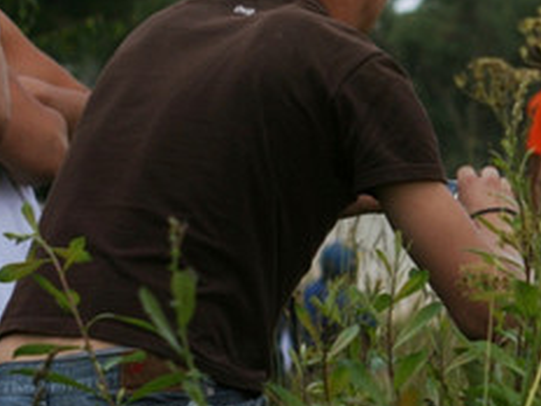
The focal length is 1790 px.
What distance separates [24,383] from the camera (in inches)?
101

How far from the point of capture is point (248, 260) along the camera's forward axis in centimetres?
253

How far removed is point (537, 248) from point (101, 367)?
0.52 meters

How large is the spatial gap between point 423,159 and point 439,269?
0.15 metres

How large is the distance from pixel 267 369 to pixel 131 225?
0.30 m

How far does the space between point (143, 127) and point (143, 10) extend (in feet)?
52.3

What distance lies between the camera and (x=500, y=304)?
206 centimetres

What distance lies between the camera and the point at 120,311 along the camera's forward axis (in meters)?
2.48

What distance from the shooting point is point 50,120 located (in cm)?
332

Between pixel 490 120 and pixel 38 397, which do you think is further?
pixel 490 120

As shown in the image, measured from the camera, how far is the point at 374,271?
531 cm

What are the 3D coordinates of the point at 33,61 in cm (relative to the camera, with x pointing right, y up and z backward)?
(-49, 29, -374)

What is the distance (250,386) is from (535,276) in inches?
23.5

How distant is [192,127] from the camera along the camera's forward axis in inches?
101

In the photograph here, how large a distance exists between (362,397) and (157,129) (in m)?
0.73

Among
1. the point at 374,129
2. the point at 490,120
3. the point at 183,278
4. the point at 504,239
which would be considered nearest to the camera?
the point at 183,278

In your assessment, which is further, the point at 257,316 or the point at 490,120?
the point at 490,120

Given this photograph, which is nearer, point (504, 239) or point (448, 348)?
point (504, 239)

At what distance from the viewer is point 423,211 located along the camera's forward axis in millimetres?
2467

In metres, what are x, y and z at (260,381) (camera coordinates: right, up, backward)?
(-0.01, -0.25, -2.53)

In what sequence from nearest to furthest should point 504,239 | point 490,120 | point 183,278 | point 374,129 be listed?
point 183,278 < point 504,239 < point 374,129 < point 490,120

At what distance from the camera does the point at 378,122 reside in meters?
2.48

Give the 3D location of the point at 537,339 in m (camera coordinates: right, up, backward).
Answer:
(0.29, -0.15, -1.94)
